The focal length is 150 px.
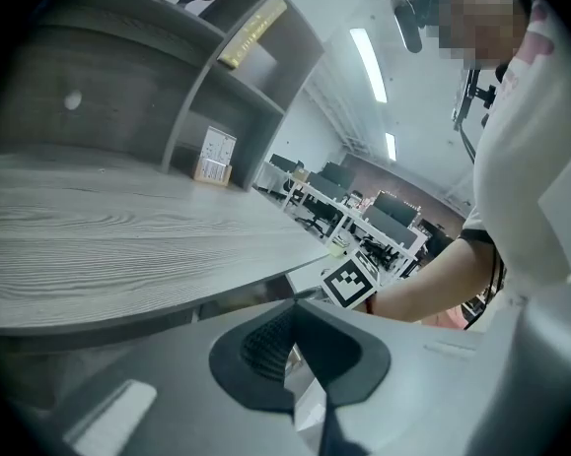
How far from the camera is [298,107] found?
9.686ft

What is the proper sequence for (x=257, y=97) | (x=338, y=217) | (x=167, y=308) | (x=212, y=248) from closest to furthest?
(x=167, y=308)
(x=212, y=248)
(x=257, y=97)
(x=338, y=217)

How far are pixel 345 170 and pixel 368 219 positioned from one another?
0.927 meters

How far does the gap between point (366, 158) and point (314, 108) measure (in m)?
2.436

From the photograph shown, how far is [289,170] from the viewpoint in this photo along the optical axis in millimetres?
2993

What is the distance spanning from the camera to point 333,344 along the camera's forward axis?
6.5 centimetres

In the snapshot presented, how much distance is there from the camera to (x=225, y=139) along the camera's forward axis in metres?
0.371

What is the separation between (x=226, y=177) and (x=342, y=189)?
2221 mm

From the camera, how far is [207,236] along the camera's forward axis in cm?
19.4

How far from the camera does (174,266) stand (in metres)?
0.128

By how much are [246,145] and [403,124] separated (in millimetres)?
3437

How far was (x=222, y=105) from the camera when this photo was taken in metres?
0.371

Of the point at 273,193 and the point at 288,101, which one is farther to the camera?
the point at 273,193

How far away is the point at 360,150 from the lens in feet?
14.025

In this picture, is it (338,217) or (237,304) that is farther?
(338,217)

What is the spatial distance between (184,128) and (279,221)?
394 millimetres

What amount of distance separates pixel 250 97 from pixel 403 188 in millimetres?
5064

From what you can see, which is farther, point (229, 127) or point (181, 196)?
point (229, 127)

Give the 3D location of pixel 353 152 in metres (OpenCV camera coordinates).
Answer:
(2.364, -2.680, 4.615)

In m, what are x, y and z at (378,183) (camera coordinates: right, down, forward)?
(2.945, -1.431, 4.179)

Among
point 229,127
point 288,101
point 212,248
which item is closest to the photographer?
point 212,248

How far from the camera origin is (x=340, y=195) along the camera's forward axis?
2307mm

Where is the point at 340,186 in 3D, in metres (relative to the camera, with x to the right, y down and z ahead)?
(0.921, -0.699, 2.356)
